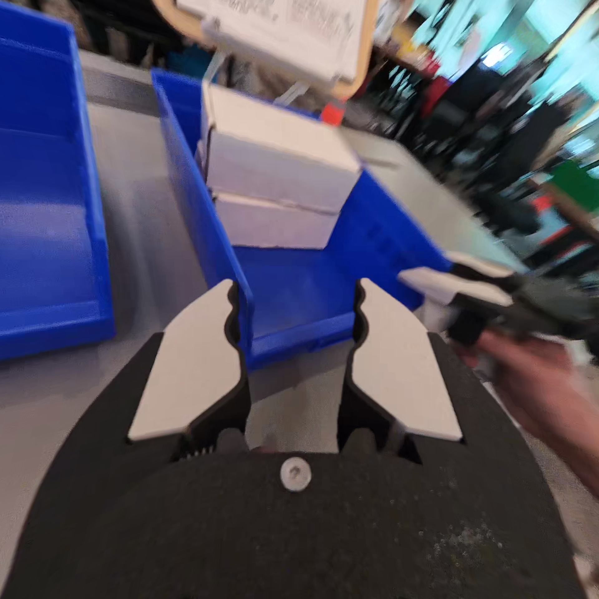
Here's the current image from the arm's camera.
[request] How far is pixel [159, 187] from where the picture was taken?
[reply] 30.4 cm
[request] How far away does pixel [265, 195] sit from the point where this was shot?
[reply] 25.9 cm
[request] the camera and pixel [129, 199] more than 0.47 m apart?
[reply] no
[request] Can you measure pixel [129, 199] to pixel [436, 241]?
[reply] 52.3 cm
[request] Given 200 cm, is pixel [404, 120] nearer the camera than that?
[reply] no
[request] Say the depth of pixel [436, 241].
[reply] 51.2 cm
